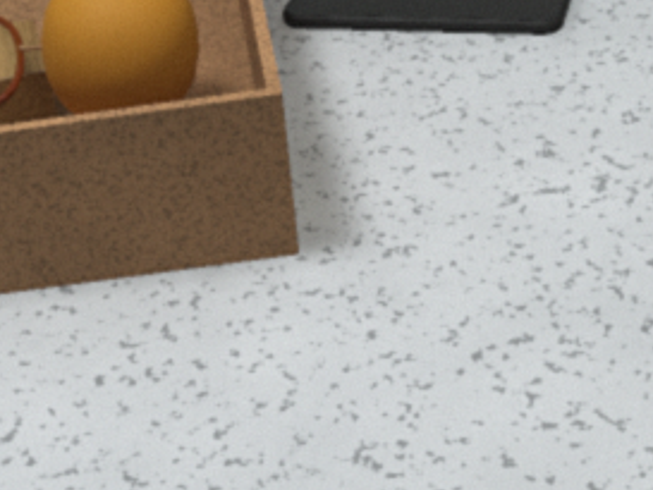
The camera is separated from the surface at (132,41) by 713 millimetres.
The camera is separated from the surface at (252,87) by 803 millimetres.
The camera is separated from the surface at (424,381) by 607 millimetres.
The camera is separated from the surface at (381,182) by 725 millimetres.
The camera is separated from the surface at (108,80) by 717 millimetres.
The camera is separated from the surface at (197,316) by 652 millimetres.
